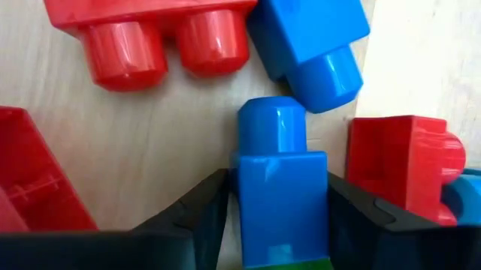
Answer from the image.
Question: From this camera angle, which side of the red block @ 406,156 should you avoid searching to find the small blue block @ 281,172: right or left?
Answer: Right.

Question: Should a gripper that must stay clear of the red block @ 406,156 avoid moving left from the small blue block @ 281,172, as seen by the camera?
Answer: No.

